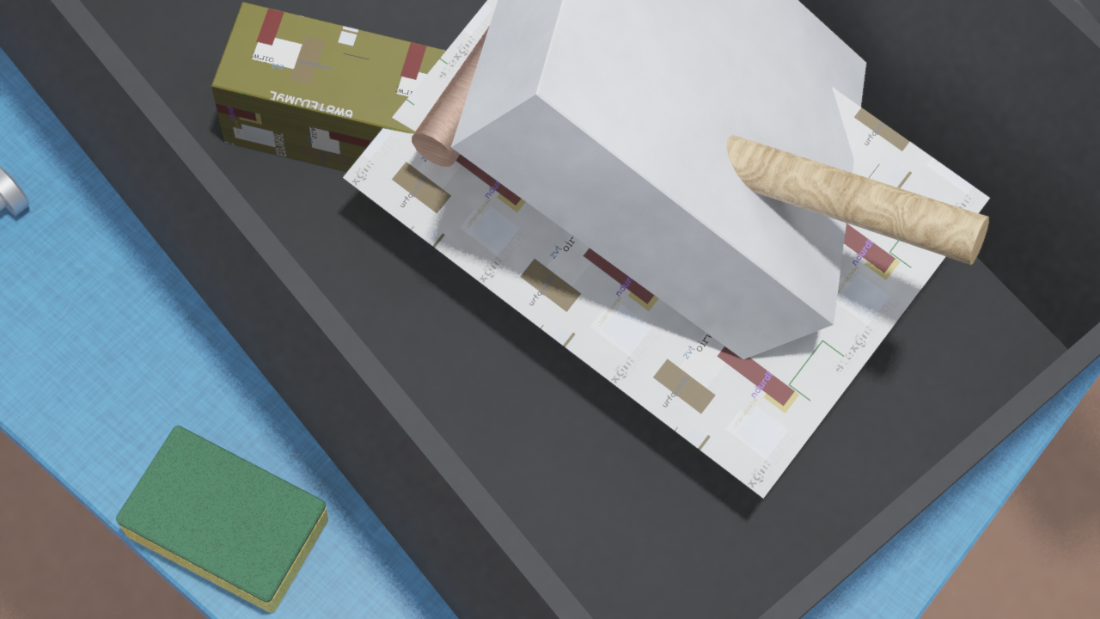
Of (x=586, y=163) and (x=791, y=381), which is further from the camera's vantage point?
(x=791, y=381)

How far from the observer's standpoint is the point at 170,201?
788 millimetres

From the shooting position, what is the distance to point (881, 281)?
0.848 meters

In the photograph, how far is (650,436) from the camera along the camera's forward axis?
0.890m

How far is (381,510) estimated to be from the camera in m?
0.836

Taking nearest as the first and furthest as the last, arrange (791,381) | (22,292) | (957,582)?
(791,381) → (22,292) → (957,582)

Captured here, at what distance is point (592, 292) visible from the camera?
856 mm

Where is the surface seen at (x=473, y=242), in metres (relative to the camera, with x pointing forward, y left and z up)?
(0.865, 0.043, 0.038)

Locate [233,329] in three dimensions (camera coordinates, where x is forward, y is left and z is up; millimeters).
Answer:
(878, 181, -12)

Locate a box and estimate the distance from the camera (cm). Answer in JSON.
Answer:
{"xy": [655, 152], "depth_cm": 74.5}

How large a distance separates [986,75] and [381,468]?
1.286ft

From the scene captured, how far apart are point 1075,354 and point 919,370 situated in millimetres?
229

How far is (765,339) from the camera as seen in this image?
2.703ft

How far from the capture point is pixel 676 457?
0.886 m

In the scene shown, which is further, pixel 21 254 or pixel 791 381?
pixel 21 254

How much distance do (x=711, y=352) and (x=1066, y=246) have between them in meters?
0.215

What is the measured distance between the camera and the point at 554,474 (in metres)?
0.877

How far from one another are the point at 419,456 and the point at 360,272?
0.275 metres
